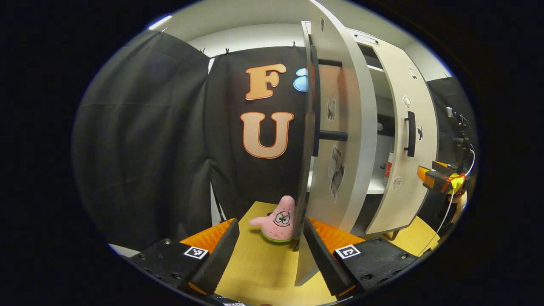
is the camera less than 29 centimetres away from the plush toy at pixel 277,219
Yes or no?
No.

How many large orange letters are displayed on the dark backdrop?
There are two large orange letters on the dark backdrop.

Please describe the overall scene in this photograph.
A wide-angle, circular view shows a pink plush toy resting on a yellowish tabletop, with the orange and black fingers of a gripper in the foreground. Dark fabric hangs behind it, displaying large orange letters and a blue shape. To the right stand pale panels and a light-coloured cabinet-like structure with dark handles.

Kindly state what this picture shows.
The picture shows a fisheye view from a gripper facing a pink plush toy on a yellowish surface, with a dark curtain behind and pale cabinet-like panels to the right.

